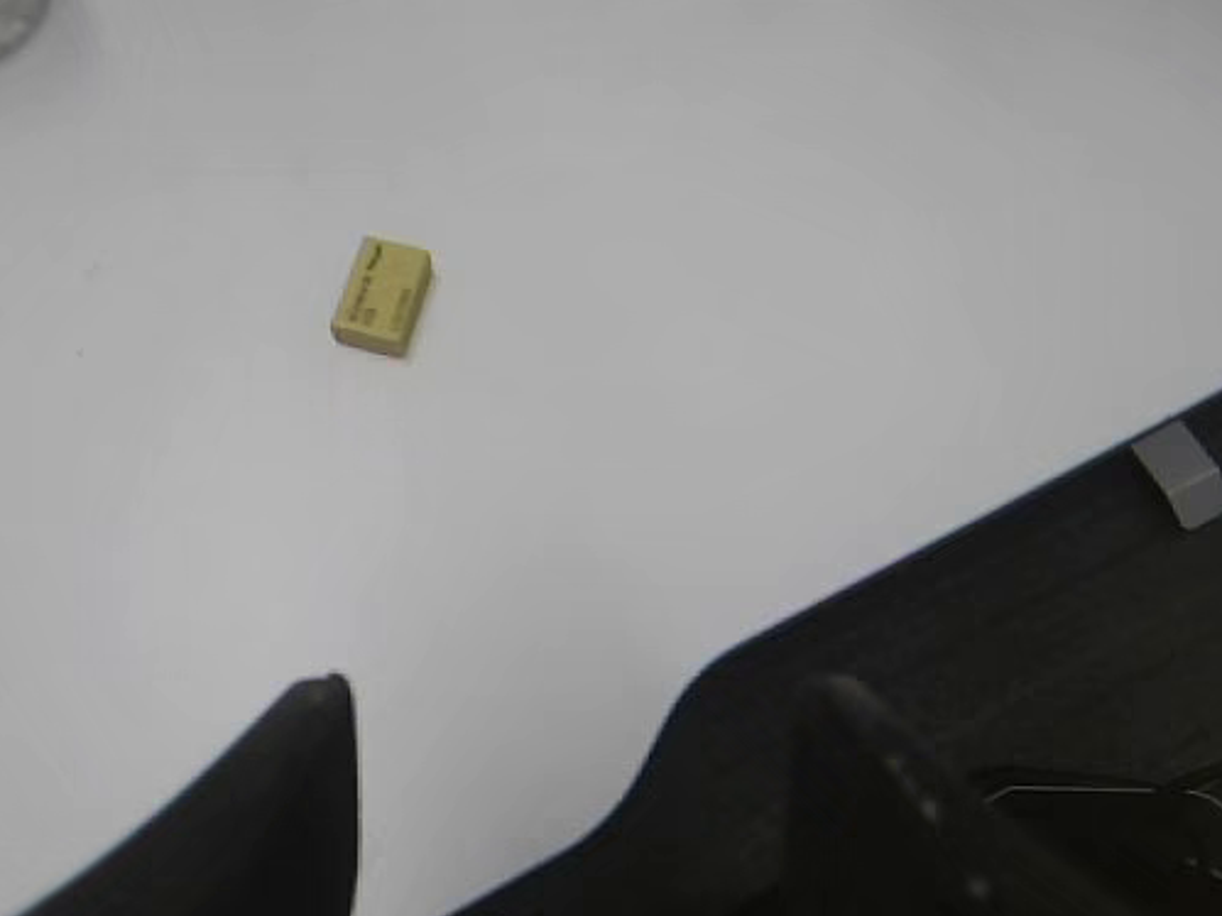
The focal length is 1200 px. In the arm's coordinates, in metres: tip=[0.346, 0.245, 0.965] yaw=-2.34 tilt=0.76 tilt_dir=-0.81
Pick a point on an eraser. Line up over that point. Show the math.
Eraser: at (380, 295)
Where the gripper would land: (527, 869)
Gap right in the picture ≈ -0.045 m
Gap up in the picture ≈ 0.157 m
Picture right, in the arm's axes = (cos(yaw), sin(yaw)) = (cos(-2.34), sin(-2.34)) = (-0.696, -0.718)
Picture up, in the arm's axes = (-sin(yaw), cos(yaw)) = (0.718, -0.696)
Move = gap right × picture right + gap up × picture up = -0.045 × (-0.696, -0.718) + 0.157 × (0.718, -0.696) = (0.144, -0.077) m
Target = tip + move = (0.346, 0.245) + (0.144, -0.077) = (0.490, 0.168) m
Distance to move = √(0.144² + (-0.077)²) = 0.163 m
Lined up before moving (within 0.02 m)? 0.163 ≥ 0.02, so no
